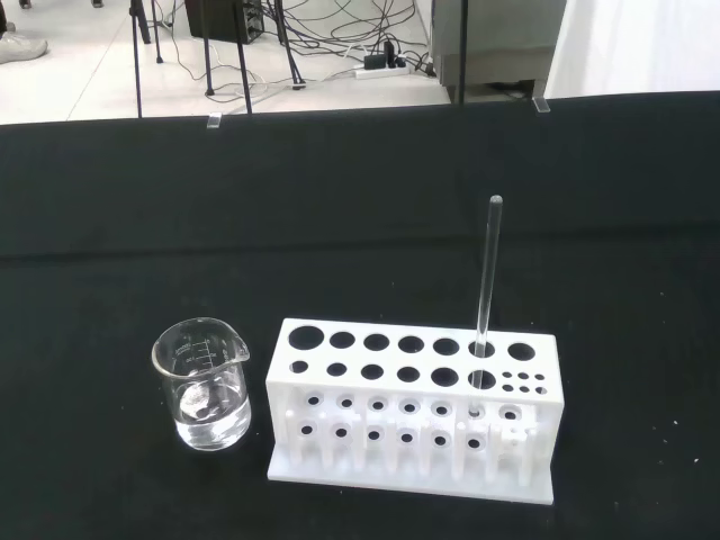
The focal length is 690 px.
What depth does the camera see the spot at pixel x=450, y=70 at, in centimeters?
256cm
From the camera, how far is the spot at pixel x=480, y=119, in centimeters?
102cm
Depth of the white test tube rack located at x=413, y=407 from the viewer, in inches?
21in
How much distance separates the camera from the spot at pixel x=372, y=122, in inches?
40in
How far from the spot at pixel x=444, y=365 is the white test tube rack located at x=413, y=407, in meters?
0.04m
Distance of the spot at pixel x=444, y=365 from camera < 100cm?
Yes
